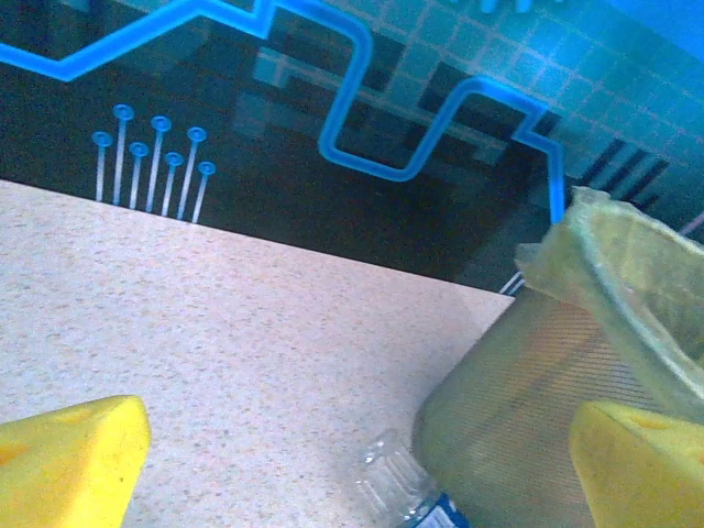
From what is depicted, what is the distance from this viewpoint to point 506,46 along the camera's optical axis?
1.441ft

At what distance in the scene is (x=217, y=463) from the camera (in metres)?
0.365

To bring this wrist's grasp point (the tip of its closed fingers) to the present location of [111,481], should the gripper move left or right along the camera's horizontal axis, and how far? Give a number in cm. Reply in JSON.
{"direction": "left", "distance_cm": 4.8}

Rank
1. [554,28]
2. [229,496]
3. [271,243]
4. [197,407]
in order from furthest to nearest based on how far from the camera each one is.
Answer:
[271,243] → [554,28] → [197,407] → [229,496]

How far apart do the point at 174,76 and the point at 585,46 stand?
0.427m

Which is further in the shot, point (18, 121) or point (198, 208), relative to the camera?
point (198, 208)

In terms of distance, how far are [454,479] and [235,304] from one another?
11.36 inches

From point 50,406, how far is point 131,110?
291 mm

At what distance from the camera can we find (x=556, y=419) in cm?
29.6

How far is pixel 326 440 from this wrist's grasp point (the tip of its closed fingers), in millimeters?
357

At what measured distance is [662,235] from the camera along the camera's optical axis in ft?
1.311

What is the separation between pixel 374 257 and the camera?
632 millimetres

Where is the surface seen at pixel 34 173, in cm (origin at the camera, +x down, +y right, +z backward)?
(-10.1, -35.5, -47.4)

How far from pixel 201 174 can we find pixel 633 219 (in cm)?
45.2

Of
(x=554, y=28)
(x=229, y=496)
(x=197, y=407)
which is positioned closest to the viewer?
(x=229, y=496)

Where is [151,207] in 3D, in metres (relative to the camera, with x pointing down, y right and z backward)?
(-0.069, -0.246, -0.523)

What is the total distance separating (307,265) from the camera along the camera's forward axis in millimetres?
581

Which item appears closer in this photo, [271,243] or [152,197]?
[152,197]

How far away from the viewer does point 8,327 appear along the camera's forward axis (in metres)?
0.370

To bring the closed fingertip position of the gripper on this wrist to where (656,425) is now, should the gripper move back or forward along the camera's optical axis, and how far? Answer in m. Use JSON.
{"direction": "back", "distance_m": 0.017}

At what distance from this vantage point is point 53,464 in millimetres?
67

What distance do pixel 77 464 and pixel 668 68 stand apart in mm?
623

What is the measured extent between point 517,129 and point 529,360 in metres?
0.306

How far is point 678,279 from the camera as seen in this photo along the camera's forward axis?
0.413 m

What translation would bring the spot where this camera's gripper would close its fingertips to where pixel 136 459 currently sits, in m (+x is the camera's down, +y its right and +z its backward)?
(0.008, -0.047, 0.002)

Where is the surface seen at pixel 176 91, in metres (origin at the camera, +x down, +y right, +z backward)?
(-0.174, -0.178, -0.432)

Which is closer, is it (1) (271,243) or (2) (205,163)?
(2) (205,163)
